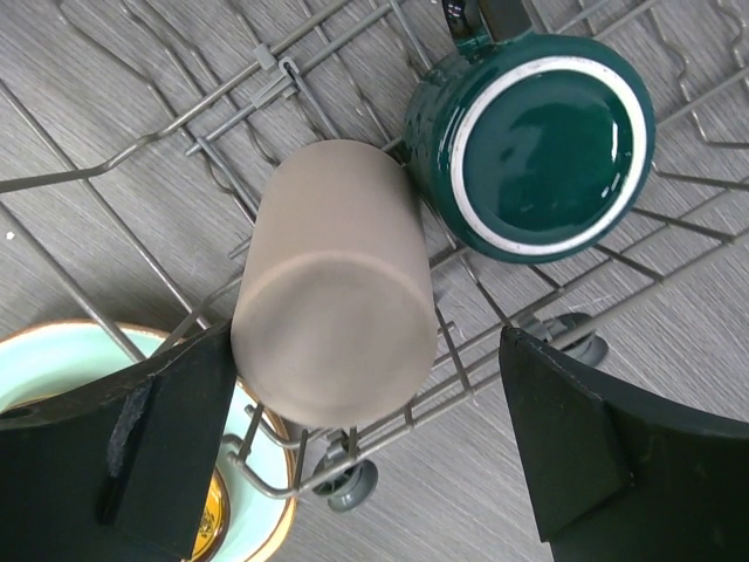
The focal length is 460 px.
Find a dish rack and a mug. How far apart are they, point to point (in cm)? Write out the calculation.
Dish rack: at (344, 474), depth ≈ 20.9 cm
Mug: at (529, 137), depth ≈ 15.9 cm
Offset in the image plane ≈ 15.4 cm
Depth offset = 20.9 - 15.9 = 5.0 cm
Straight-line distance = sqrt(offset in the image plane^2 + depth offset^2) = sqrt(15.4^2 + 5.0^2) = 16.2 cm
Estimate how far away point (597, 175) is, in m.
0.163
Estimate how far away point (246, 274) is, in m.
0.141
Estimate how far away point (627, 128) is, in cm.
15.6
